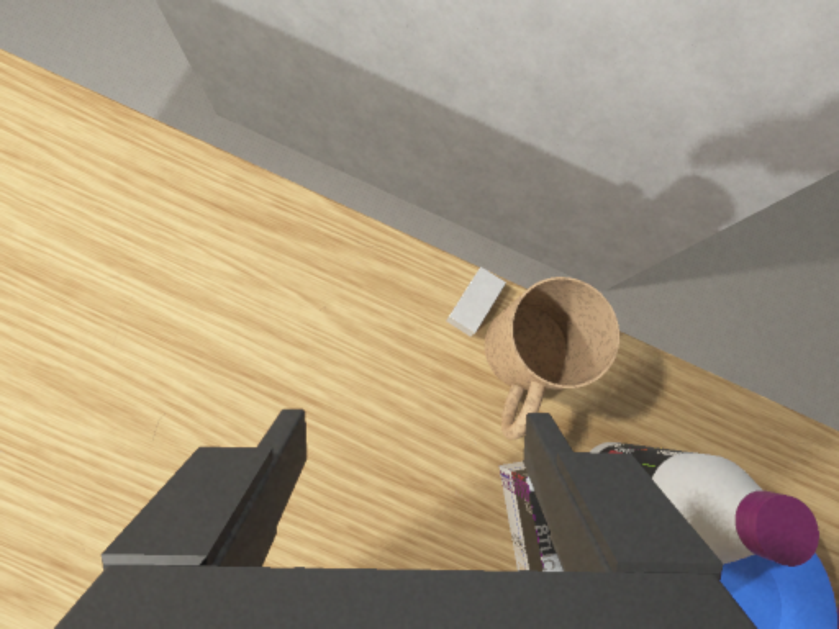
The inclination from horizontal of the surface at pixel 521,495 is 89 deg.
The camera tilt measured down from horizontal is 78 deg.
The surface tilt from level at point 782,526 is 0 deg.
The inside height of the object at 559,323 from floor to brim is 8.0 centimetres.
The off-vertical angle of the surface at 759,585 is 90 deg.
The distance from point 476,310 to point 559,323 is 7.1 centimetres.
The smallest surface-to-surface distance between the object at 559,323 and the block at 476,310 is 0.8 centimetres.
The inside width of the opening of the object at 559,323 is 6.8 centimetres.
